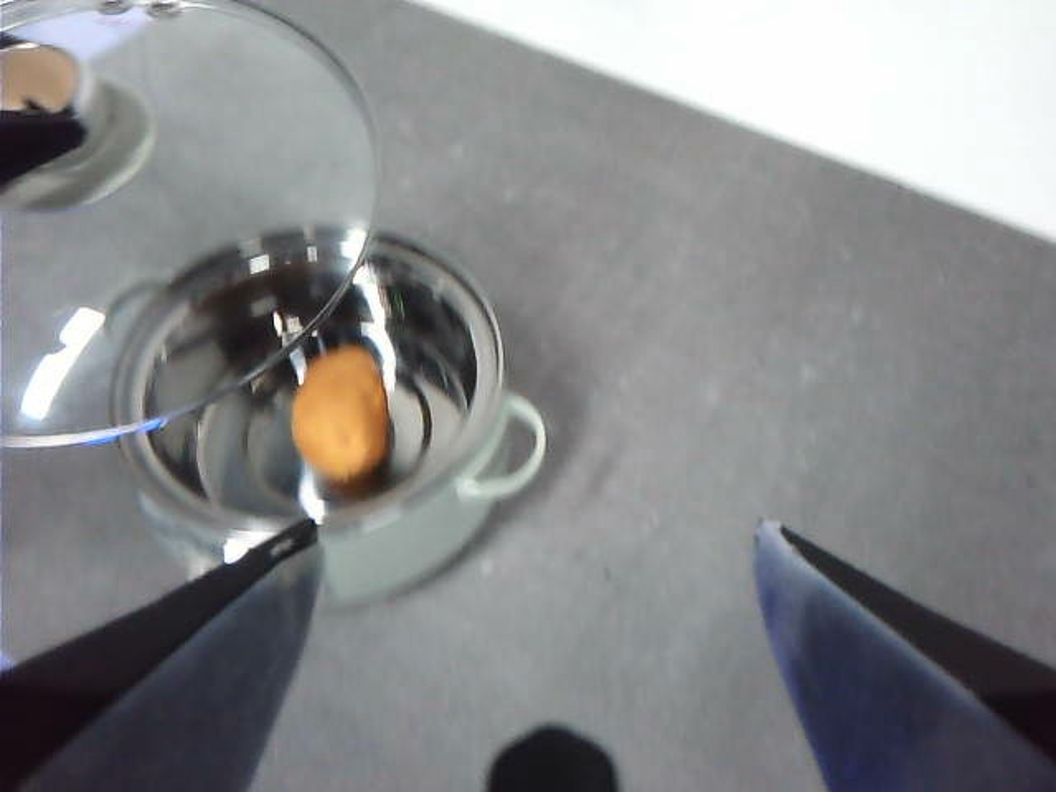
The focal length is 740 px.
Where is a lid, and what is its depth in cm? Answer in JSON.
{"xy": [165, 215], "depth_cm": 70.1}
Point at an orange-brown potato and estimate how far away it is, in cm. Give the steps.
Location: (339, 413)
Edge pixels: (340, 345), (340, 490)
Span in pixels = 490 − 345 = 145 px
Actual span ≈ 9.9 cm
Depth = focal length × actual span ÷ span in pixels = 740 × 9.9 ÷ 145 = 50.5 cm
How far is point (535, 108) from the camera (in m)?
0.81
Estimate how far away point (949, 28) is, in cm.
63.8
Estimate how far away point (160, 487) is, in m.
0.42
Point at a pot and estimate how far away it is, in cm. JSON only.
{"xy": [413, 528], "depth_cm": 43.7}
